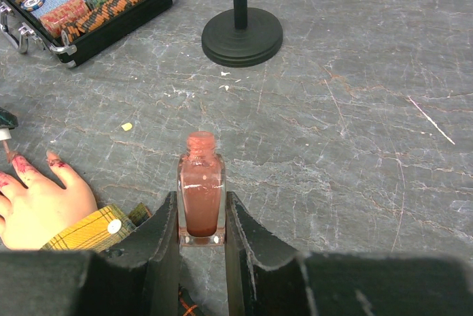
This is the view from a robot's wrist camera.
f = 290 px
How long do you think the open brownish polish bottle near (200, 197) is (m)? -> Maybe 0.048m.
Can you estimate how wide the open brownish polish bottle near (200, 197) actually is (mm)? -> Around 19mm, I'd say.
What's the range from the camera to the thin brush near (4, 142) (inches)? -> Approximately 13.6in.
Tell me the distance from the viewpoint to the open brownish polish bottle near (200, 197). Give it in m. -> It's about 0.119m away.
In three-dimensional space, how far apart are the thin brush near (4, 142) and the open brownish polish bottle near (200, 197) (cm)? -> ~33.1cm
